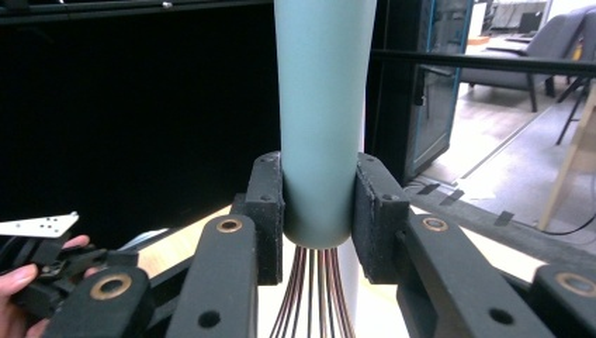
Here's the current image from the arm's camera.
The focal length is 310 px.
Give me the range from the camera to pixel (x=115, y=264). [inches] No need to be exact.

17 inches

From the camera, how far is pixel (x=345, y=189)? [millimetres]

91 millimetres

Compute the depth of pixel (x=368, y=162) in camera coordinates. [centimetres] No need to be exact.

10 centimetres

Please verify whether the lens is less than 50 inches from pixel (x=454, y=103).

nope

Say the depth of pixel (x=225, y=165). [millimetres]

1338 millimetres

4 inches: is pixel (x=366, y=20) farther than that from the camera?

nope

